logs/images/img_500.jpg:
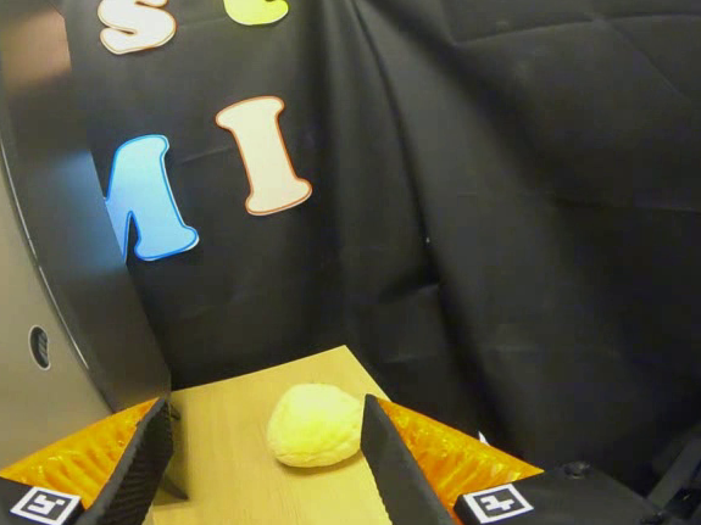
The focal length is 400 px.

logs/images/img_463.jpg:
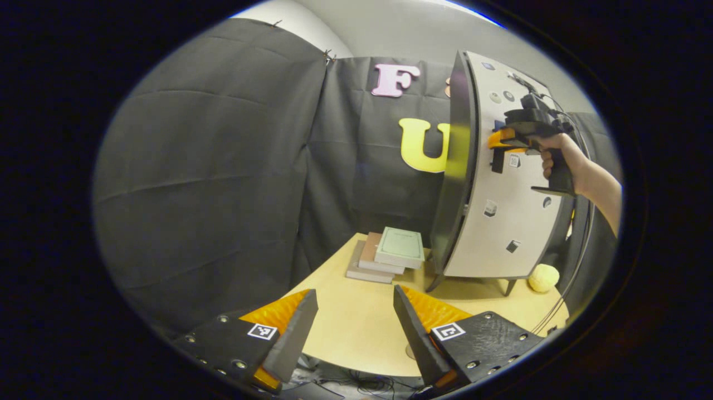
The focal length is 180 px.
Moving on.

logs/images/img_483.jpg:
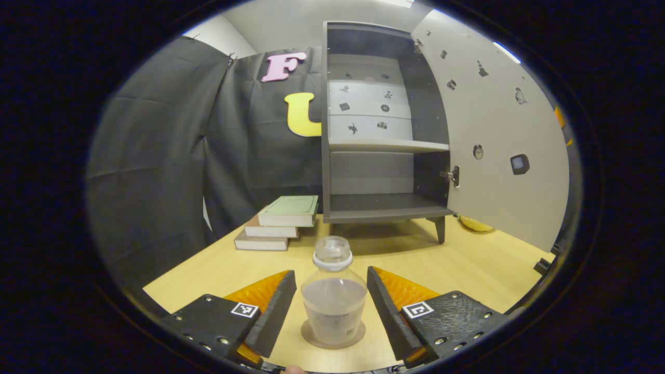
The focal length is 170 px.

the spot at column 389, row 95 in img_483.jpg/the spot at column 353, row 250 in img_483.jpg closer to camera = spot at column 353, row 250 in img_483.jpg
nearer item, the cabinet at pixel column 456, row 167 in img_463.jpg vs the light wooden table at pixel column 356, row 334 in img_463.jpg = light wooden table
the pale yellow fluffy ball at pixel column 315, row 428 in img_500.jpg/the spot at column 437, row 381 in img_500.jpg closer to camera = pale yellow fluffy ball at pixel column 315, row 428 in img_500.jpg
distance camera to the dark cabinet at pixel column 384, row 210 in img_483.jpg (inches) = 17.3
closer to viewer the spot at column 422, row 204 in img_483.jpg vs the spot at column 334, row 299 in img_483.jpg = spot at column 334, row 299 in img_483.jpg
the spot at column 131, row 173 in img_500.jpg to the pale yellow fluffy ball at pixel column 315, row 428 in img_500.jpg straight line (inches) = 25.7
